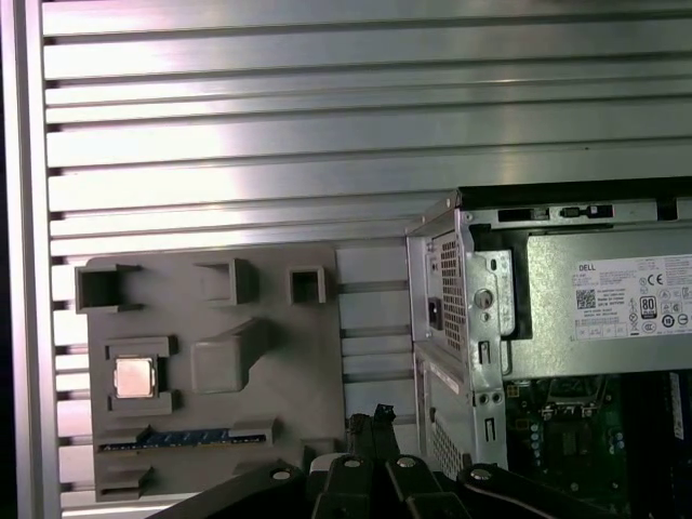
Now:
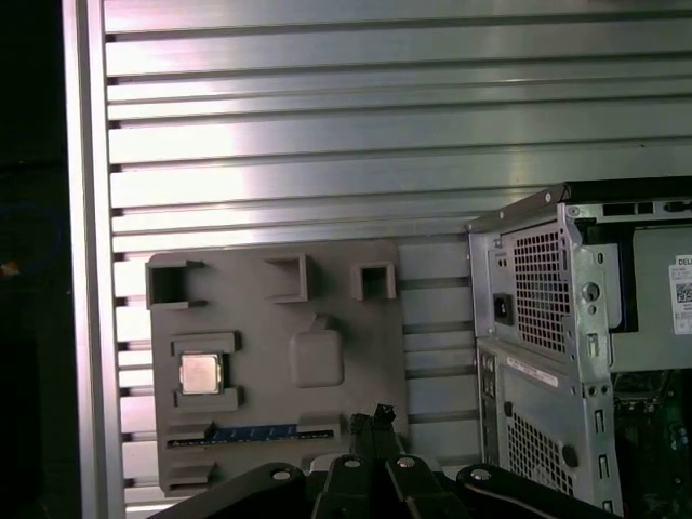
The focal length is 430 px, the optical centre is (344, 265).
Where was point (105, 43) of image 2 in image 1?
[43, 46]
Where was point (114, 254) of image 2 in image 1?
[52, 258]
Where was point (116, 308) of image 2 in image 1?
[53, 312]
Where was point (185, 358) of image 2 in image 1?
[119, 362]
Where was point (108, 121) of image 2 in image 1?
[47, 125]
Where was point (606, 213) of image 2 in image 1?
[501, 219]
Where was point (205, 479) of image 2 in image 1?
[137, 484]
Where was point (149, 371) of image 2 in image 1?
[86, 375]
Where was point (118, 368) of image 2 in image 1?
[55, 372]
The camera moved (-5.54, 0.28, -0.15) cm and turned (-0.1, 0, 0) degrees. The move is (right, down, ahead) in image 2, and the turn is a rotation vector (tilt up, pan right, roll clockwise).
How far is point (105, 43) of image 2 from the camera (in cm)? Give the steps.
Match in image 1: (43, 46)
Lens distortion: small
Without the rotation = (43, 46) rotated by (0.1, 0, 0) degrees = (43, 45)
Parallax in x = 43 − 105 = -62 px
Pixels from centre = 43 − 344 = -301 px
Depth = (focal length × move right − pixels from centre × move ahead) / parallax = (430 × (-5.54) − (-301) × (-0.15)) / (-62) = (-2382.2 − 45.15) / (-62) = -2427.35 / (-62) = 39.2 cm
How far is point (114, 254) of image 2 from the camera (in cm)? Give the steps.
Match in image 1: (52, 258)
Lens distortion: small
Without the rotation = (52, 258) rotated by (0.1, 0, 0) degrees = (52, 257)
Parallax in x = 52 − 114 = -62 px
Pixels from centre = 52 − 344 = -292 px
Depth = (focal length × move right − pixels from centre × move ahead) / parallax = (430 × (-5.54) − (-292) × (-0.15)) / (-62) = (-2382.2 − 43.8) / (-62) = -2426 / (-62) = 39.1 cm
